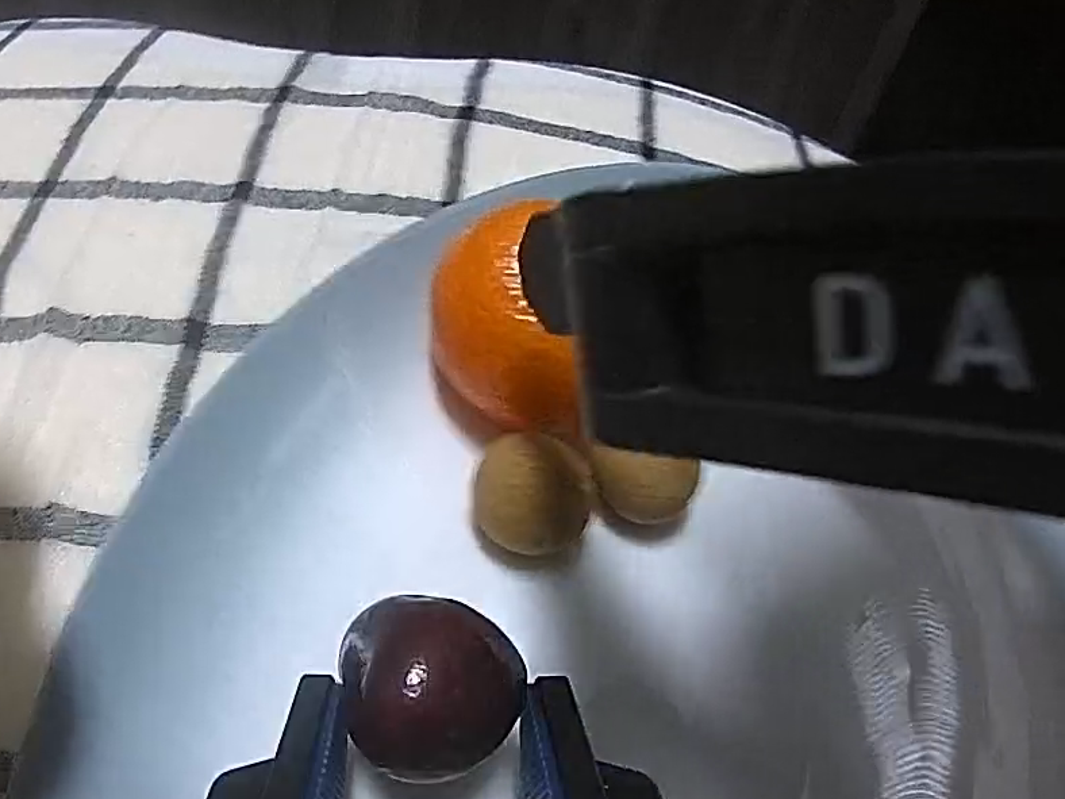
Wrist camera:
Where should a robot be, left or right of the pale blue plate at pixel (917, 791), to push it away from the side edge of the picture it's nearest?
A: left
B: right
B: right
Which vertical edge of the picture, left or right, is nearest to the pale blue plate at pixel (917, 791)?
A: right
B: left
A: right
